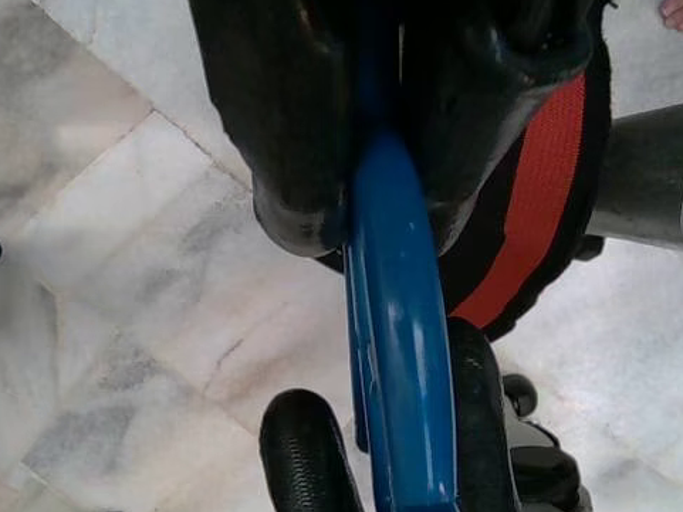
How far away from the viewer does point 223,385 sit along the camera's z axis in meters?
0.811

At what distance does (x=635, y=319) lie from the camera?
0.806 m

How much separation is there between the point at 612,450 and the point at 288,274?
52.9 centimetres

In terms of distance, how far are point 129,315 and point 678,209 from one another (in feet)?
2.345

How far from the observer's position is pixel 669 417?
81.0cm

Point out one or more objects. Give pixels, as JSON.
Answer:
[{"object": "blue hanger", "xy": [394, 280]}]

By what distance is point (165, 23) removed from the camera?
0.807 m

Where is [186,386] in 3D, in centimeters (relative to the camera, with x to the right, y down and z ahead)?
(-22.7, 19.1, 81.1)

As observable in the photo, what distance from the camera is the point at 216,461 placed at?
813 millimetres

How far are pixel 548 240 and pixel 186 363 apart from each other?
65.5 cm

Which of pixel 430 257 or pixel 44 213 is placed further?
pixel 44 213

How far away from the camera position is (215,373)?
811 mm

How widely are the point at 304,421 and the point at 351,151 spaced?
58 millimetres

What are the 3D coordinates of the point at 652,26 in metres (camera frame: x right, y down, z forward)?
(0.430, -0.318, 0.816)

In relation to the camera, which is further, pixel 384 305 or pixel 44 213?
pixel 44 213

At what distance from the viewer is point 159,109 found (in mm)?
808

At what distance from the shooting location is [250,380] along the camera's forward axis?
31.89 inches
